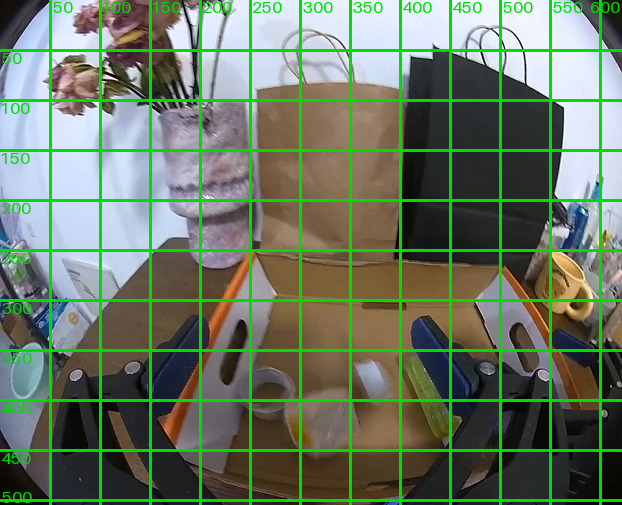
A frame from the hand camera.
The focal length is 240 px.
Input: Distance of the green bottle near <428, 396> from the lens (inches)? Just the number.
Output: 6.2
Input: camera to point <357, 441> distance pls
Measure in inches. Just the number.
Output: 5.8
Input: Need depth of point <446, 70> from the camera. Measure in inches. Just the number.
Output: 7.2
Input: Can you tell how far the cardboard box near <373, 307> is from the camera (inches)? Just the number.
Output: 11.2
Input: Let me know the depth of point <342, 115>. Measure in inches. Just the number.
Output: 10.6
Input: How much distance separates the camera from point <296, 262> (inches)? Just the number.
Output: 10.5
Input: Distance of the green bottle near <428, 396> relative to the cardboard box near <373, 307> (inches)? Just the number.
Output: 5.5
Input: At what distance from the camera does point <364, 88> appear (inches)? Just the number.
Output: 9.8
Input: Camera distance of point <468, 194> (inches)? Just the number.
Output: 9.8
